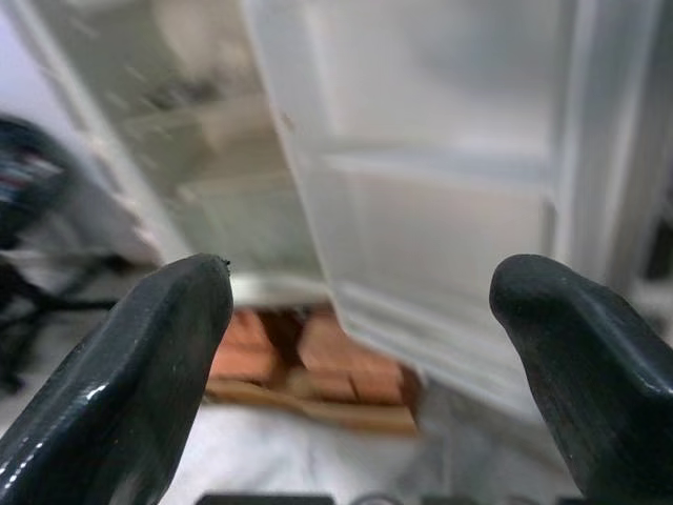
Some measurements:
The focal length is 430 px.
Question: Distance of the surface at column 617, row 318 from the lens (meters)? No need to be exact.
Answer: Around 0.07 m

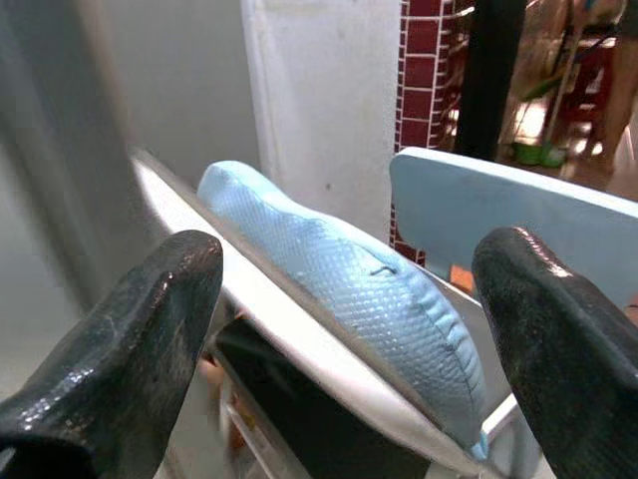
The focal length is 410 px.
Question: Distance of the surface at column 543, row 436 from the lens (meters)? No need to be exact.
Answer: Around 0.07 m

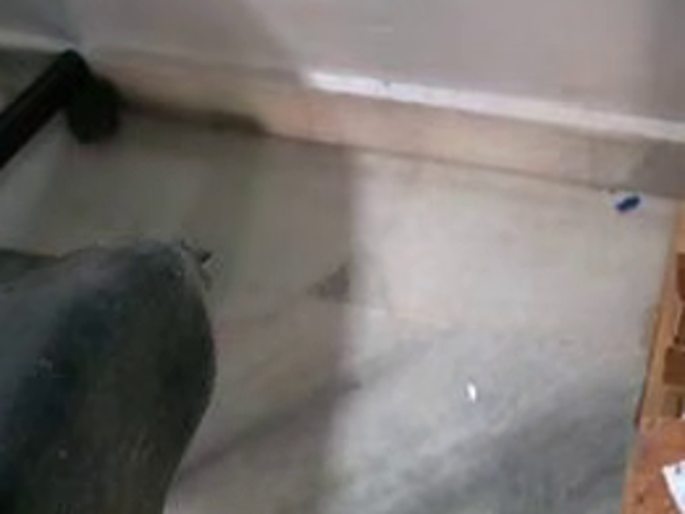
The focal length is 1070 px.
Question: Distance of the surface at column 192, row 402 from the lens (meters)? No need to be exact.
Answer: Around 0.10 m

